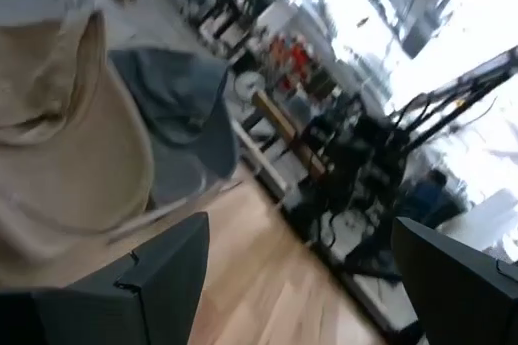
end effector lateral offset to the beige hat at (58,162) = left 19.3 cm
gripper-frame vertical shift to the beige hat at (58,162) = down 2.2 cm
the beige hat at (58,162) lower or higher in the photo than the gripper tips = higher
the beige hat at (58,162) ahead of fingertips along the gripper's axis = 15.0 cm
